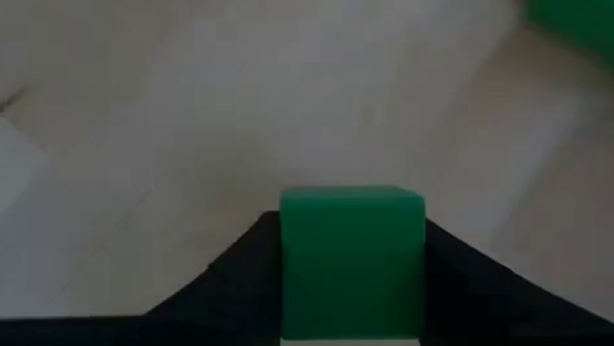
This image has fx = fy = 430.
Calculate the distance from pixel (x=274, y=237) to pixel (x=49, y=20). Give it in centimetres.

Around 10.2 centimetres.

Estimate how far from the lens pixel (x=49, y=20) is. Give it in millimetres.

Approximately 127 millimetres.

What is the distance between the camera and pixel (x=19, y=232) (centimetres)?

Its depth is about 12.6 centimetres.

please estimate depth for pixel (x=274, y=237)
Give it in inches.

Somewhere near 3.4 inches.

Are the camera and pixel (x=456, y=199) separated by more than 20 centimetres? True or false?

False

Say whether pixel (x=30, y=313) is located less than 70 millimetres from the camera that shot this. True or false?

False

